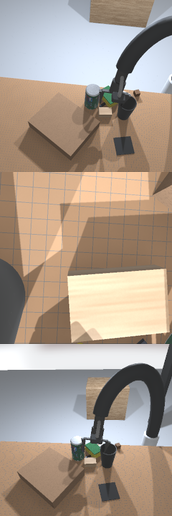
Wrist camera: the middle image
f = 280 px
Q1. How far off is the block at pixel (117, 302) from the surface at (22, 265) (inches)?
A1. 3

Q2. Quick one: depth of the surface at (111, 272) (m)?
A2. 0.17

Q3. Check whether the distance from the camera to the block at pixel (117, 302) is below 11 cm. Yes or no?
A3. No

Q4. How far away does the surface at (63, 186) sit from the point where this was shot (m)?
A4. 0.19

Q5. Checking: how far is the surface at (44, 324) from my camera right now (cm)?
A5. 19

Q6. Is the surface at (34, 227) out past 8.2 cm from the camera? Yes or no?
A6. Yes

